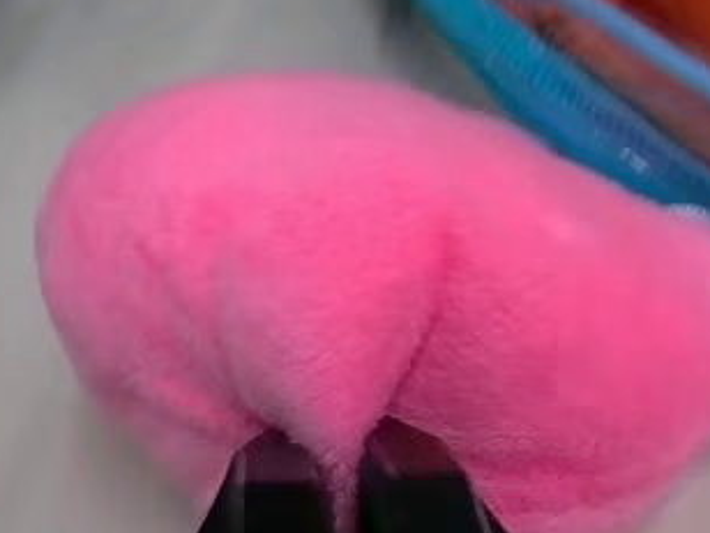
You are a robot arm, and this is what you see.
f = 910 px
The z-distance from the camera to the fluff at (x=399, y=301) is 4 inches.
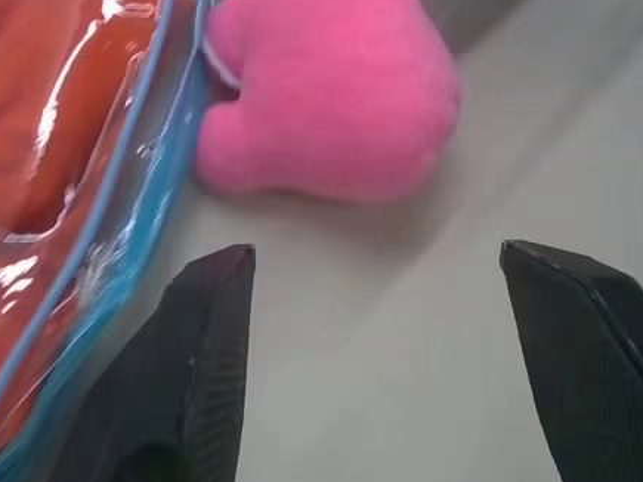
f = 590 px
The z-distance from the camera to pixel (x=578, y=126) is 8 inches.
